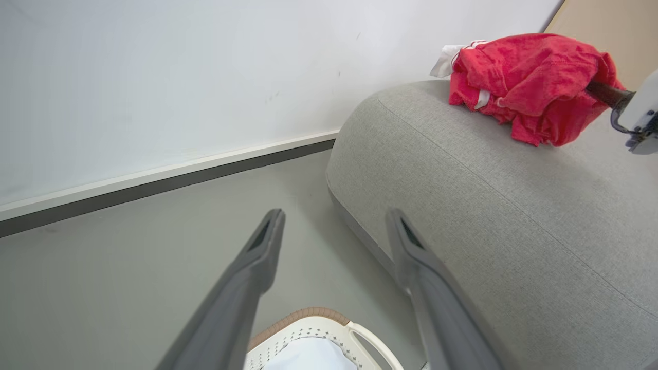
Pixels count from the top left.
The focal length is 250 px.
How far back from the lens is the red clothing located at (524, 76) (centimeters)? 33.9 cm
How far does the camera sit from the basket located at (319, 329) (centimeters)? 36.1 cm
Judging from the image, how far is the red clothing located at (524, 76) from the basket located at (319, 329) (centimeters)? 46.0 cm
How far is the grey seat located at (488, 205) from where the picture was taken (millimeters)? 335 mm
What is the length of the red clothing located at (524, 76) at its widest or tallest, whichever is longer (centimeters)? 21.4 cm
